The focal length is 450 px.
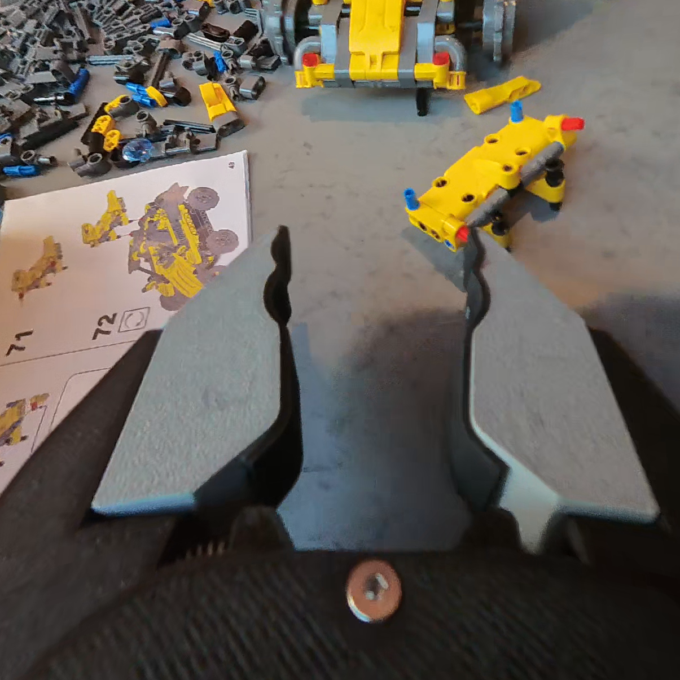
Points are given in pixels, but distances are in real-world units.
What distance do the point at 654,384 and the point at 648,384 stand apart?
97 millimetres

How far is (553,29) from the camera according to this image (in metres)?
0.225

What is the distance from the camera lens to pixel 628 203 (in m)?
0.181

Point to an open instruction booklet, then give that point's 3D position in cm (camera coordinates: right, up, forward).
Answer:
[84, 288], at (-11.4, 2.7, 21.4)

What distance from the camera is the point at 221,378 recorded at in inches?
3.34

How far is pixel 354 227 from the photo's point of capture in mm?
202

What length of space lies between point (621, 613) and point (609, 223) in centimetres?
17.3

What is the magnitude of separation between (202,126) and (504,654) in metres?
0.258

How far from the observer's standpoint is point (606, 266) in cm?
17.3

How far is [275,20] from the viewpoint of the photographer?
0.716 feet

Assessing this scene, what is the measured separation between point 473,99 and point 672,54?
111 mm

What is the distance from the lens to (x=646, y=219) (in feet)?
0.578

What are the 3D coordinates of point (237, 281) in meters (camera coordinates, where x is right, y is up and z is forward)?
(-0.023, 0.015, 0.107)

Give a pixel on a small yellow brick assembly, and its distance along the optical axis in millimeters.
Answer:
[488, 185], 174 millimeters

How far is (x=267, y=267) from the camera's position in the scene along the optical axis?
0.110 m

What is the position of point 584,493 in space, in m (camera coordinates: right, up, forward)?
(0.034, -0.020, 0.065)
